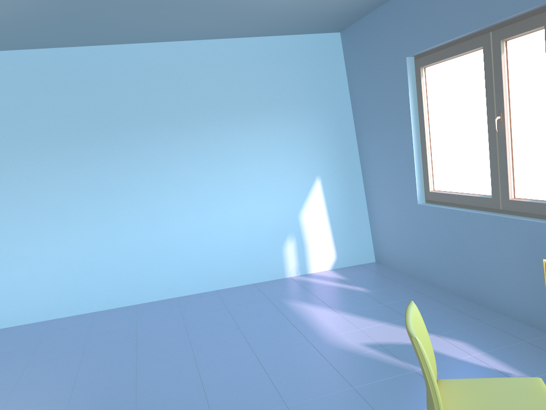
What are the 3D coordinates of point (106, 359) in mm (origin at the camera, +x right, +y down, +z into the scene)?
(-1191, 1103, 3391)

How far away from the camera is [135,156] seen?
4.54 meters

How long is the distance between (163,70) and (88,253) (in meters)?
1.91

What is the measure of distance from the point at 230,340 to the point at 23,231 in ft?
7.47

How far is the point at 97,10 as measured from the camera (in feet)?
11.5

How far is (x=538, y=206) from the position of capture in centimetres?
297

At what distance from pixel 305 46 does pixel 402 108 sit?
1441mm

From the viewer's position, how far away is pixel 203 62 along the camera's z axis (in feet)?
15.6

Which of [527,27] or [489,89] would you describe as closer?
[527,27]

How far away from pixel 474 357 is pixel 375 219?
2335 mm

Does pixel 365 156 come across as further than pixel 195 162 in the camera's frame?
Yes

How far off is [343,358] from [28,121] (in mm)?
3451

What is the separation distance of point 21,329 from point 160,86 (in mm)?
2592

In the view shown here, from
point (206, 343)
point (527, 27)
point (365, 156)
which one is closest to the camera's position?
point (527, 27)

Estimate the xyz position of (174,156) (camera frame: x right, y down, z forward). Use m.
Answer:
(-0.97, -0.47, 4.63)

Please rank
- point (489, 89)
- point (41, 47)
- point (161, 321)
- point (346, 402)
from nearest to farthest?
point (346, 402), point (489, 89), point (161, 321), point (41, 47)

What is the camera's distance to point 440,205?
3.94 metres

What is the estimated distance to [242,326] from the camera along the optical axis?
3696mm

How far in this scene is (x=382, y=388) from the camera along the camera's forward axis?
2.57 metres

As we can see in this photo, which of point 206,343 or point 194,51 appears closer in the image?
point 206,343

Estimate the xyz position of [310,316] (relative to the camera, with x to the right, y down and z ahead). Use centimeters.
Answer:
(29, 88, 376)

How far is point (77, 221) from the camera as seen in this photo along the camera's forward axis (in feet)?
14.5

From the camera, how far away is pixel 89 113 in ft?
14.6
